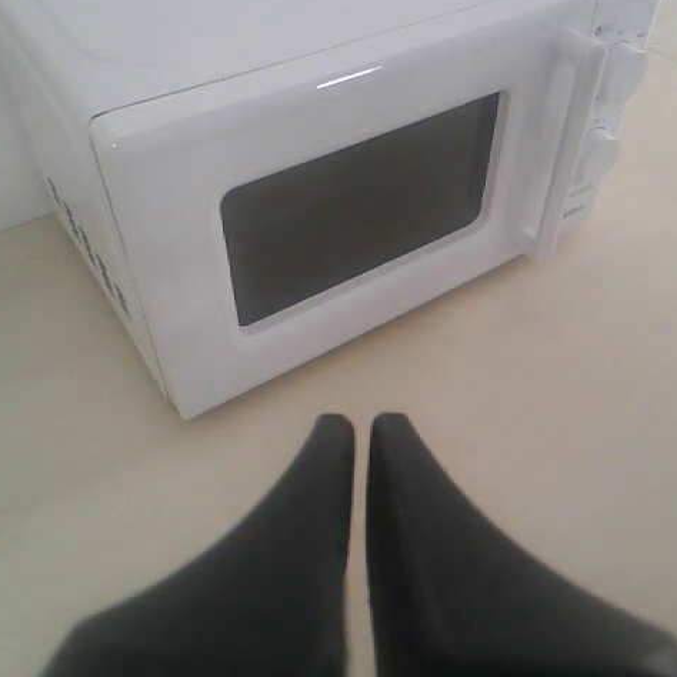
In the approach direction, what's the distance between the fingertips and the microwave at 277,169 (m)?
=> 0.302 m
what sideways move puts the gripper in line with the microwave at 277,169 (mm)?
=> left by 55 mm
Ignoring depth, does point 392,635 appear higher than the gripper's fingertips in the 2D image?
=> no
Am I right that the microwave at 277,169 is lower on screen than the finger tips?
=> no
